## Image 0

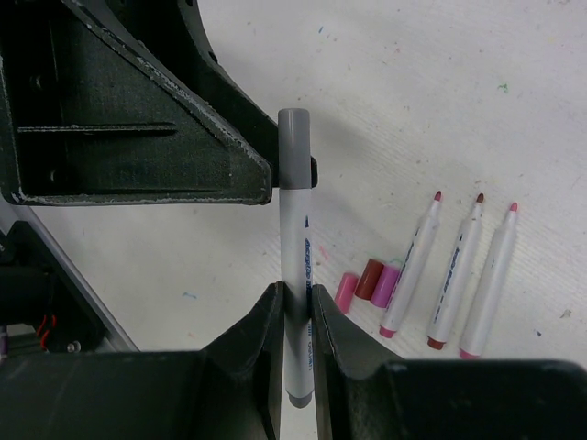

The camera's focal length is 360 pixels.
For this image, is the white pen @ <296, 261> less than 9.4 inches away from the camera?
Yep.
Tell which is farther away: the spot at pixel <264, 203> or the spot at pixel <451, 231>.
The spot at pixel <451, 231>.
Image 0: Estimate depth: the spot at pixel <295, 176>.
5.3 inches.
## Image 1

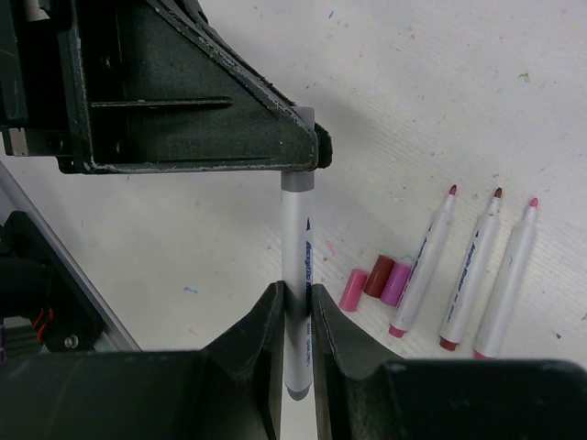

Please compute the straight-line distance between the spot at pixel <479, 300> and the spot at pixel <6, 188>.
21.2 inches.
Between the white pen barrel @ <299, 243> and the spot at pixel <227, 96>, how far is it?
2.3 inches.
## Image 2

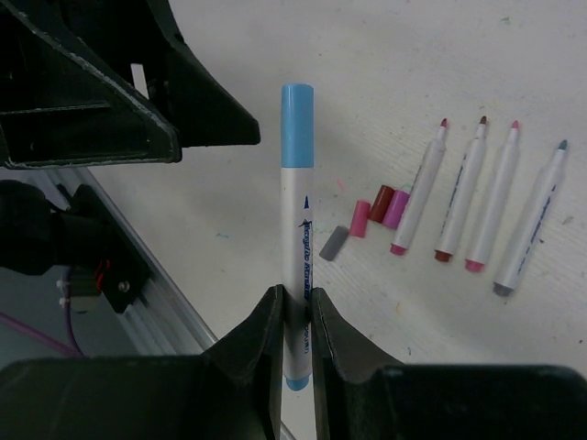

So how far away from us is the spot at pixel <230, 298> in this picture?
14.2 inches.
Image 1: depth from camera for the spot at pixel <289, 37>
12.4 inches.
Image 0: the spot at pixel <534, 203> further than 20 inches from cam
Nope.
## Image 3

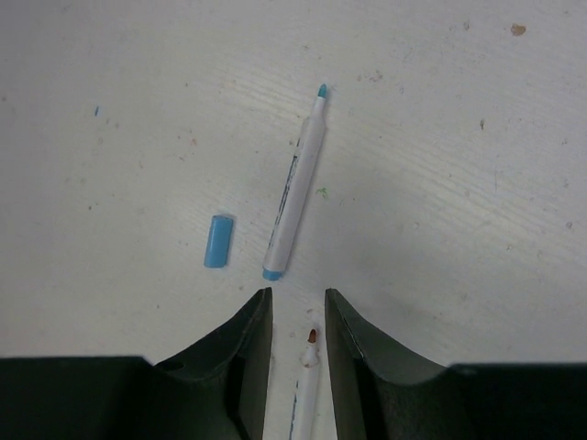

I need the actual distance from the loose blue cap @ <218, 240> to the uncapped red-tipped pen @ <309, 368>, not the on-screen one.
3.6 inches.
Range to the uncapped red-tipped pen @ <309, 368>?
8.2 inches.
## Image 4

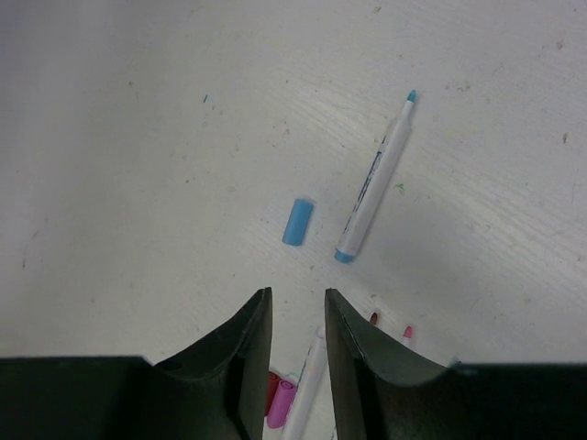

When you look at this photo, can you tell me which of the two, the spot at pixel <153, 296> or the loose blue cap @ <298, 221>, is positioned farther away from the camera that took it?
The spot at pixel <153, 296>.
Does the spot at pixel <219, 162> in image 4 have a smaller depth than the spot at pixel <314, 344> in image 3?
Nope.
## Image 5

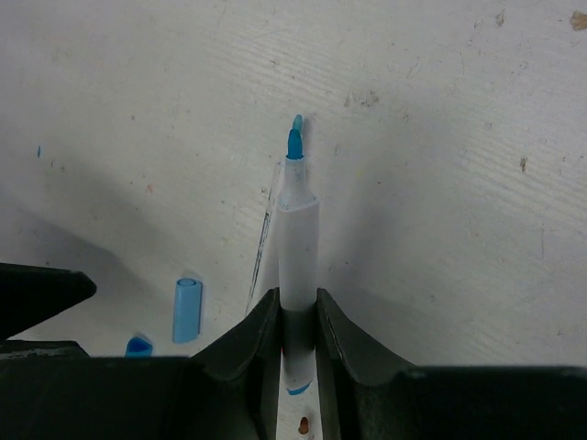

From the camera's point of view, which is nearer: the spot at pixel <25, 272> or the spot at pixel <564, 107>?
The spot at pixel <564, 107>.
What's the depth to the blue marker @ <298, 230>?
4.2 inches.
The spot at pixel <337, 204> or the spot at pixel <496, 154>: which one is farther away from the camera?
The spot at pixel <337, 204>.
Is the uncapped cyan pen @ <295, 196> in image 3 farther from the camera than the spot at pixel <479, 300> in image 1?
Nope.
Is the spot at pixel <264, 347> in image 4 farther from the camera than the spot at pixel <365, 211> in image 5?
Nope.
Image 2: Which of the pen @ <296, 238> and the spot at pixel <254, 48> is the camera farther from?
The spot at pixel <254, 48>.
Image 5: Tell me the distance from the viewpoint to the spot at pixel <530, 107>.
4.9 inches.
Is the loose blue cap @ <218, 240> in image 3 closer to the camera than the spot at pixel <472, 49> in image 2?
Yep.
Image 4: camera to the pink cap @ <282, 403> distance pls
9.5 inches.
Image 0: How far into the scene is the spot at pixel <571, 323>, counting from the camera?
8.8 inches.
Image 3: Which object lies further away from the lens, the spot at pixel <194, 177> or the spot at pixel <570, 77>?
The spot at pixel <194, 177>.
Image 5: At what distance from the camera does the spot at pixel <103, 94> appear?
6.9 inches.
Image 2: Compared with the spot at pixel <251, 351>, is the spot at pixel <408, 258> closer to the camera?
Nope.
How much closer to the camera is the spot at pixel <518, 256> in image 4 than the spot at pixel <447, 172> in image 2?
3.1 inches.
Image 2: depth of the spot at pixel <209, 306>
14.7 inches.
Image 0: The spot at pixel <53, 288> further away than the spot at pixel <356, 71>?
Yep.
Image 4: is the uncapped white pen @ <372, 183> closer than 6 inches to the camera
Nope.
